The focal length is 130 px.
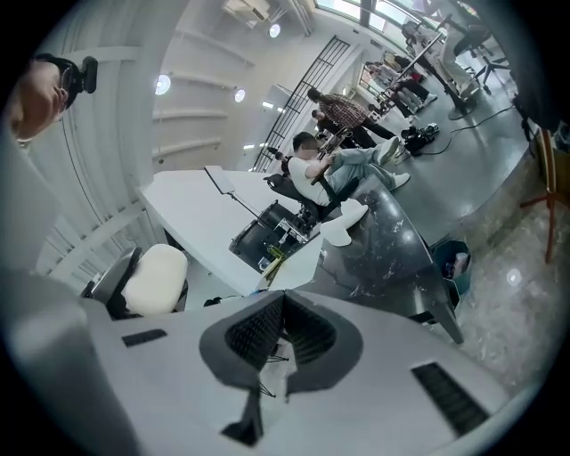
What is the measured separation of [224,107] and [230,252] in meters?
6.784

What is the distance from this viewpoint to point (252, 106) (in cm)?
463.7

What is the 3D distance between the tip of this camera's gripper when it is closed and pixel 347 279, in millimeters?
220

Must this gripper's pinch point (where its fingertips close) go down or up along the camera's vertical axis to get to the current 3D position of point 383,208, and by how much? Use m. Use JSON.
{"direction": "up", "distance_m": 0.094}

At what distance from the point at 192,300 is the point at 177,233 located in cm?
331.2

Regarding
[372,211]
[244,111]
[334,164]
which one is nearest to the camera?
[372,211]

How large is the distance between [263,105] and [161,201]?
5976 mm

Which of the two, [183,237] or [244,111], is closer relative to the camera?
[183,237]

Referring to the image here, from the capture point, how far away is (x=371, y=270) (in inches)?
8.55

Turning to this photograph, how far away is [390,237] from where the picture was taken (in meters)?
0.223

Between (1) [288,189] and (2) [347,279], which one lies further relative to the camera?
(1) [288,189]

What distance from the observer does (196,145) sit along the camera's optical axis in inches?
193.23

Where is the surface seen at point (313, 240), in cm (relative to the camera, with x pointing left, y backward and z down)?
(-15.2, -66.9, 8.2)

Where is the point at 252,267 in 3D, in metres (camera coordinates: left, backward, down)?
(0.346, -1.465, 0.486)

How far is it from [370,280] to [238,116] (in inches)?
287.70

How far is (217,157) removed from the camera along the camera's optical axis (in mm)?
6435

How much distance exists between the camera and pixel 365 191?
0.453 metres

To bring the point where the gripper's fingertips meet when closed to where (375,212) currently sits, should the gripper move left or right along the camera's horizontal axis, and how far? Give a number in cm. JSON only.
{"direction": "right", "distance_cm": 25.7}

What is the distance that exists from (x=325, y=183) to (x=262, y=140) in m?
6.146

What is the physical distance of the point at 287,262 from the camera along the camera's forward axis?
2.731ft

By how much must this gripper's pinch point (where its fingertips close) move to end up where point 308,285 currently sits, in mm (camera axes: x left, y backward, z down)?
(-84, -276, 131)

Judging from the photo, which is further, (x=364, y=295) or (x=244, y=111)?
(x=244, y=111)

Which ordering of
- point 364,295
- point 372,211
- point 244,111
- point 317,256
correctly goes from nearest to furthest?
1. point 364,295
2. point 372,211
3. point 317,256
4. point 244,111

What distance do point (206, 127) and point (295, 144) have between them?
625.2cm

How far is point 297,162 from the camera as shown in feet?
4.018

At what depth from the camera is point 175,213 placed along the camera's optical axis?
135.2 centimetres

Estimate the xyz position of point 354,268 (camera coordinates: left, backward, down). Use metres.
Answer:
(-0.155, -0.263, 0.094)
